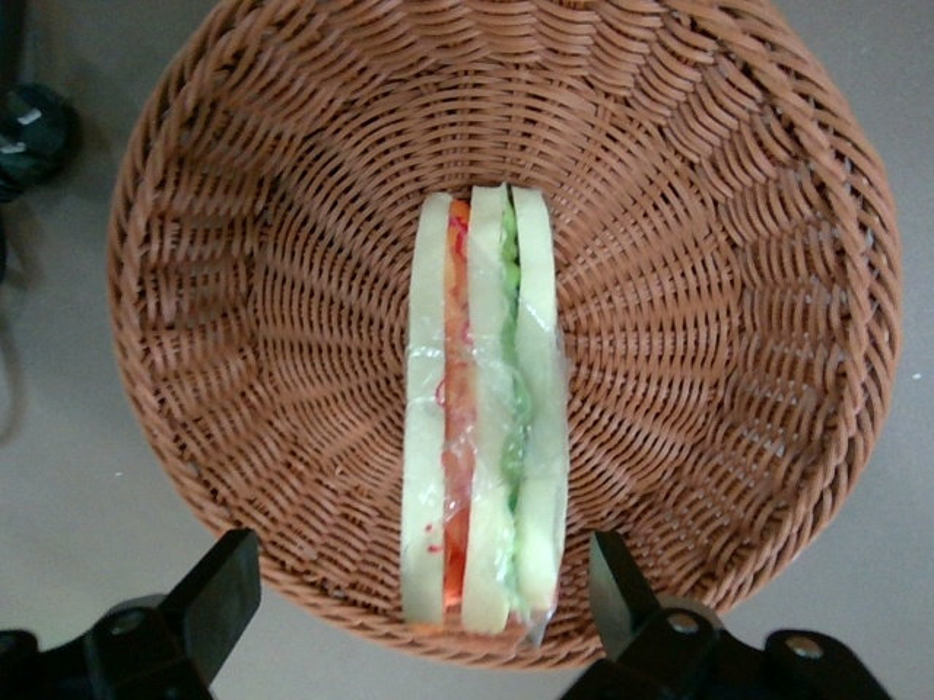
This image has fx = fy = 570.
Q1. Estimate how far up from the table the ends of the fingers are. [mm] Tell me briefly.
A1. To bring its tips level with the table, the hand must descend 117 millimetres.

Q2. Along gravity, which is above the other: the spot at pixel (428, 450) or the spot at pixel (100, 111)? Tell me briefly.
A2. The one that's higher is the spot at pixel (428, 450).

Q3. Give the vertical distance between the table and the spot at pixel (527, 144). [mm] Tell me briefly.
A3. Measured up from the table, the spot at pixel (527, 144) is at 16 millimetres.

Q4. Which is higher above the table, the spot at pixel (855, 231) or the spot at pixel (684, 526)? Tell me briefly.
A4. The one that's higher is the spot at pixel (855, 231).

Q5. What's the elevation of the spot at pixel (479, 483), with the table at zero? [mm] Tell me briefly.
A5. The spot at pixel (479, 483) is 108 millimetres above the table.

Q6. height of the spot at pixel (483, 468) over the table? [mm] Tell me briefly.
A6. Measured up from the table, the spot at pixel (483, 468) is at 105 millimetres.

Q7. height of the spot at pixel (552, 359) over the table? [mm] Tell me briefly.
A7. The spot at pixel (552, 359) is 74 millimetres above the table.

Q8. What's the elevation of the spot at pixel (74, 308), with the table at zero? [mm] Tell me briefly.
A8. The spot at pixel (74, 308) is 0 millimetres above the table.

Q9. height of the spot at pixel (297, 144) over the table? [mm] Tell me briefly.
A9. Measured up from the table, the spot at pixel (297, 144) is at 15 millimetres.

